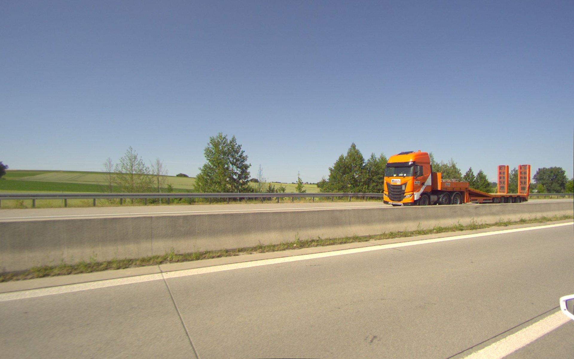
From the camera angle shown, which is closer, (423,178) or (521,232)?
(521,232)

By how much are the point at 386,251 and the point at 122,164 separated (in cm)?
2151

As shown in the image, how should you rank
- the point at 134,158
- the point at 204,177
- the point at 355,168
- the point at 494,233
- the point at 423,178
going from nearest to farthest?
the point at 494,233
the point at 423,178
the point at 134,158
the point at 204,177
the point at 355,168

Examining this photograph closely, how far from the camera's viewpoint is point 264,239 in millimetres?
6714

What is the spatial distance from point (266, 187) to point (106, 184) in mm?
12859

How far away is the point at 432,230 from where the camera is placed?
9.32 metres

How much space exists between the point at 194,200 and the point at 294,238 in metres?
14.4

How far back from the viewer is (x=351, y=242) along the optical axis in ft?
24.1

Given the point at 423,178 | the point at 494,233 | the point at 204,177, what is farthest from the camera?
the point at 204,177

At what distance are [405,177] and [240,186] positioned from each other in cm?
1276

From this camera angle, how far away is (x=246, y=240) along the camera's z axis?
21.4 ft

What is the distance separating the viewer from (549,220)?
1264cm

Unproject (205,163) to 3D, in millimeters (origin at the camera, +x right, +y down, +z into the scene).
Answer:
(-6823, -1441, 24017)

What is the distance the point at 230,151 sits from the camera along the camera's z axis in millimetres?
25105

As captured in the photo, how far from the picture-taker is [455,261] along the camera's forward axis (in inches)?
224

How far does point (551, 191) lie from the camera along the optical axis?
44751 millimetres

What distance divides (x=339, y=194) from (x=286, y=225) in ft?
76.7

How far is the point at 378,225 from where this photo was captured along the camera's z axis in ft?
28.4

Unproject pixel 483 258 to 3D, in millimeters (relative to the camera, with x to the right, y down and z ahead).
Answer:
(3962, 1493, 5994)

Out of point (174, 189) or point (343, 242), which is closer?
point (343, 242)

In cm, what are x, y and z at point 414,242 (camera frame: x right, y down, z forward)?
(320, 148, 751)

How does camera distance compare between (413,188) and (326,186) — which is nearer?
(413,188)

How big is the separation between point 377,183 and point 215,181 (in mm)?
17822
